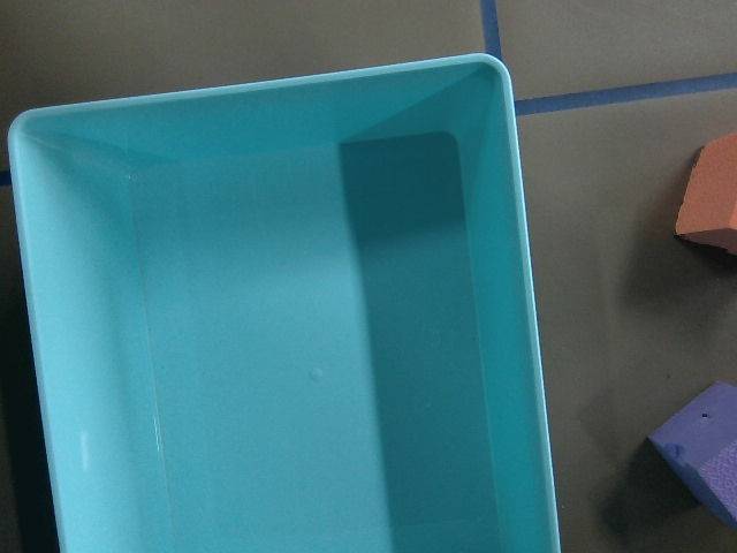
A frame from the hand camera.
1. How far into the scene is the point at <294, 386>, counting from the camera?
about 359 mm
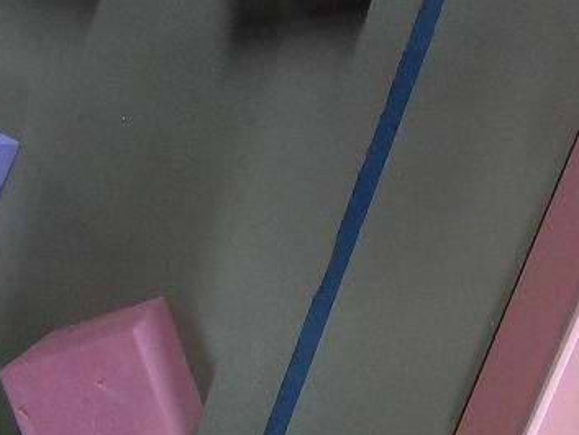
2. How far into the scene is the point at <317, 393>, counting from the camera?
about 370 mm
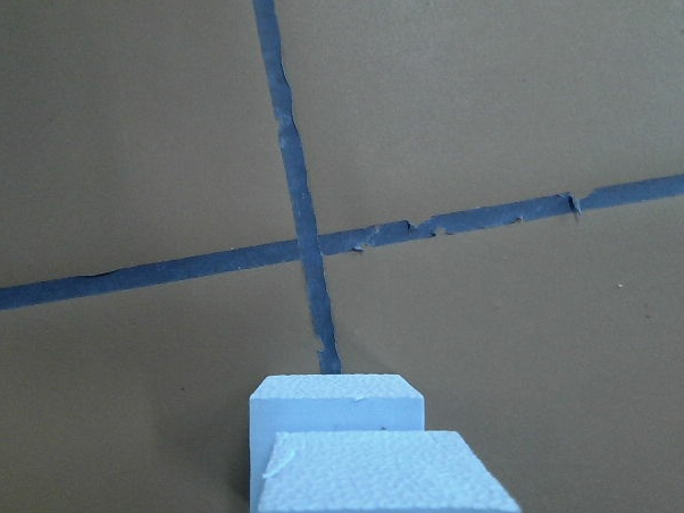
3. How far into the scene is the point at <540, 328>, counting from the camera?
about 244 mm
